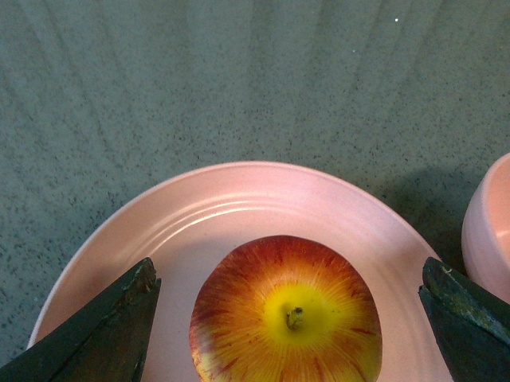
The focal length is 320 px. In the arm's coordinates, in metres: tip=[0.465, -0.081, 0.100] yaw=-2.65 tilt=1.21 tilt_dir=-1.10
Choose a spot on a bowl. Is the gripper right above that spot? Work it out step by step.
Bowl: pixel (486, 226)
Where the gripper would land: (278, 276)
Gap right in the picture ≈ 0.099 m
Gap up in the picture ≈ 0.034 m
Picture right, in the arm's axes = (cos(yaw), sin(yaw)) = (cos(-2.65), sin(-2.65)) = (-0.882, -0.472)
Picture up, in the arm's axes = (-sin(yaw), cos(yaw)) = (0.472, -0.882)
Move = gap right · picture right + gap up · picture up = 0.099 · (-0.882, -0.472) + 0.034 · (0.472, -0.882) = (-0.071, -0.077) m
Goal = tip + move = (0.465, -0.081) + (-0.071, -0.077) = (0.394, -0.158) m
Length of the move = √((-0.071)² + (-0.077)²) = 0.105 m
Lined up (within 0.02 m)? 0.105 ≥ 0.02, so no
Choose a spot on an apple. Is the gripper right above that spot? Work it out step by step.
Apple: pixel (285, 312)
Where the gripper would land: (278, 276)
Gap right in the picture ≈ 0.002 m
Gap up in the picture ≈ -0.011 m
Picture right, in the arm's axes = (cos(yaw), sin(yaw)) = (cos(-2.65), sin(-2.65)) = (-0.882, -0.472)
Picture up, in the arm's axes = (-sin(yaw), cos(yaw)) = (0.472, -0.882)
Move = gap right · picture right + gap up · picture up = 0.002 · (-0.882, -0.472) + (-0.011) · (0.472, -0.882) = (-0.007, 0.009) m
Goal = tip + move = (0.465, -0.081) + (-0.007, 0.009) = (0.458, -0.072) m
Length of the move = √((-0.007)² + 0.009²) = 0.011 m
Lined up (within 0.02 m)? 0.011 < 0.02, so yes
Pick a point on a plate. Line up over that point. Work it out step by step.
Plate: pixel (185, 223)
Where the gripper would land: (278, 276)
Gap right in the picture ≈ -0.045 m
Gap up in the picture ≈ 0.056 m
Picture right, in the arm's axes = (cos(yaw), sin(yaw)) = (cos(-2.65), sin(-2.65)) = (-0.882, -0.472)
Picture up, in the arm's axes = (-sin(yaw), cos(yaw)) = (0.472, -0.882)
Move = gap right · picture right + gap up · picture up = -0.045 · (-0.882, -0.472) + 0.056 · (0.472, -0.882) = (0.066, -0.028) m
Goal = tip + move = (0.465, -0.081) + (0.066, -0.028) = (0.531, -0.109) m
Length of the move = √(0.066² + (-0.028)²) = 0.072 m
Lined up to begin with (within 0.02 m)? 0.072 ≥ 0.02, so no
